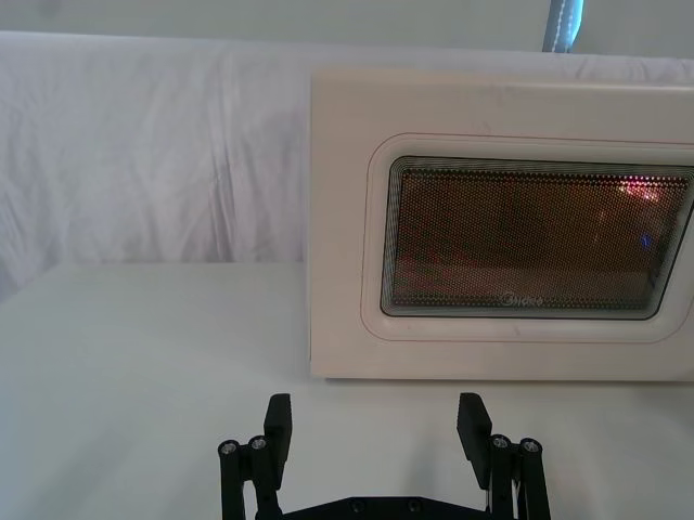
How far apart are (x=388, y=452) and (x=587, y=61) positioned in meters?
0.65

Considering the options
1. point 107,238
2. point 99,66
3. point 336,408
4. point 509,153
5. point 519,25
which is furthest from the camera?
point 519,25

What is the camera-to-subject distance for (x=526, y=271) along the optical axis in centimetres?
34.3

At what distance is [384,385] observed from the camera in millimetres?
378

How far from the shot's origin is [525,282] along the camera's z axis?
1.136ft

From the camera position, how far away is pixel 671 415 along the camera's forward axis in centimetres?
35.0

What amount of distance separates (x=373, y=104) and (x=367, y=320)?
16.0 centimetres

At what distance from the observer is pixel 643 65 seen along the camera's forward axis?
657 mm

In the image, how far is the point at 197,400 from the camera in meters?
0.36

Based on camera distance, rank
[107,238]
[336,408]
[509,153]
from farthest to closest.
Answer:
[107,238] > [336,408] > [509,153]

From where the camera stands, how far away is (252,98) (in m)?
0.61

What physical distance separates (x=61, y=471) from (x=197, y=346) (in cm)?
15.9

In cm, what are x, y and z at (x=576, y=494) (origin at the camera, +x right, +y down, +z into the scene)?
(14.9, 15.4, 27.9)

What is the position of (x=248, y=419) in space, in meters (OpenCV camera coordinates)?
(-0.080, 0.125, 0.338)

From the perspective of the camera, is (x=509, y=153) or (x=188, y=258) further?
(x=188, y=258)

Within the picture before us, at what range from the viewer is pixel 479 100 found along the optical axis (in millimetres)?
284

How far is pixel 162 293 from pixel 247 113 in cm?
28.2

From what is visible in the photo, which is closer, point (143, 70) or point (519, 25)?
point (143, 70)

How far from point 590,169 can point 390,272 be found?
0.17m

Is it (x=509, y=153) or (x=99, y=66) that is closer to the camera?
(x=509, y=153)

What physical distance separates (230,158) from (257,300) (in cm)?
24.3

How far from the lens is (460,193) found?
0.31 meters

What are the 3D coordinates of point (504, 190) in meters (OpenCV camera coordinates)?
(0.113, -0.052, 0.313)
